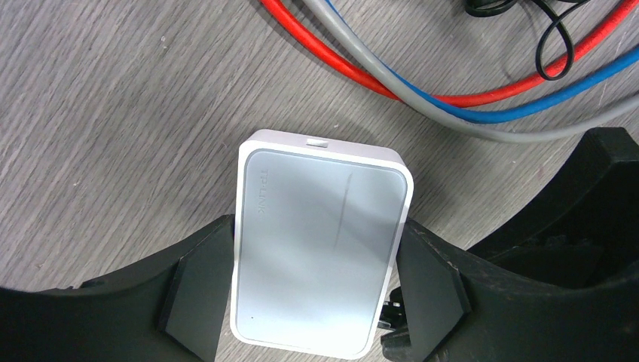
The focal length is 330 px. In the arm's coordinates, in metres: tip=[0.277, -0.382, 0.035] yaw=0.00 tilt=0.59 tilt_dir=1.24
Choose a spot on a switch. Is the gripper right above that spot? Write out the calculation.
Switch: pixel (319, 250)
Spot straight below the gripper: (312, 221)
Gap right in the picture ≈ 0.001 m
Gap up in the picture ≈ -0.007 m
Picture right, in the arm's axes = (cos(yaw), sin(yaw)) = (cos(0.00), sin(0.00)) = (1.000, 0.000)
Picture up, in the arm's axes = (-sin(yaw), cos(yaw)) = (0.000, 1.000)
Move = gap right * picture right + gap up * picture up = 0.001 * (1.000, 0.000) + (-0.007) * (0.000, 1.000) = (0.001, -0.007) m
Target = tip + move = (0.277, -0.382) + (0.001, -0.007) = (0.278, -0.389) m
Distance to move = sqrt(0.001^2 + (-0.007)^2) = 0.007 m
Lined up (within 0.02 m)? 0.007 < 0.02, so yes
